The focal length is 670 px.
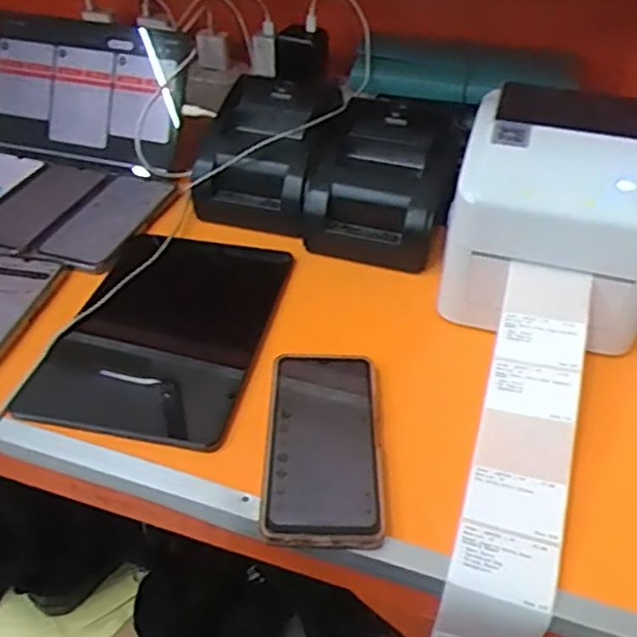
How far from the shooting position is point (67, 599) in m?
0.901

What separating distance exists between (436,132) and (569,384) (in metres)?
0.307

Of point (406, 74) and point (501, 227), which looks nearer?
point (501, 227)

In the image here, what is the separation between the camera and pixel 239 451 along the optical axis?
1.638 feet

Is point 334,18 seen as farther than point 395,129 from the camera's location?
Yes

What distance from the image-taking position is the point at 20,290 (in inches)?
24.28

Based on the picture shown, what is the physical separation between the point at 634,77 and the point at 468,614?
825 mm

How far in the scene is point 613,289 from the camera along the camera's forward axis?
20.48 inches

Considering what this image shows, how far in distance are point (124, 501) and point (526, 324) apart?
1.075ft

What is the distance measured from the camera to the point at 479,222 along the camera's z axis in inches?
20.65

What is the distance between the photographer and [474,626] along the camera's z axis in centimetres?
41.9

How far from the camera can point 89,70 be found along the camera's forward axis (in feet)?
2.681

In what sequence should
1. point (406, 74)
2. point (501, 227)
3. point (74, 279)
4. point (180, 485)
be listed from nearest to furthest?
point (180, 485), point (501, 227), point (74, 279), point (406, 74)

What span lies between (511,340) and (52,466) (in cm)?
35.2

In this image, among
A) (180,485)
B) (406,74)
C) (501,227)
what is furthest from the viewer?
(406,74)

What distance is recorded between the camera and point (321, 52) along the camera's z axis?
0.843 metres

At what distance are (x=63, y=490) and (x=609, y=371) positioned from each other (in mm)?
441

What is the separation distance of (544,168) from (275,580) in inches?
28.49

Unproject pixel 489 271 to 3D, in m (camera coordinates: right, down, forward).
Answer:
(0.139, -0.038, 0.544)

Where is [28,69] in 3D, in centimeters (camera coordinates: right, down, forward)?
(-36.3, -31.2, 83.3)

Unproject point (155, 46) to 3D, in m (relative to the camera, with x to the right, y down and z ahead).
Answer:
(-0.193, -0.323, 0.789)

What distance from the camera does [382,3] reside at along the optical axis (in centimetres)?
113.7
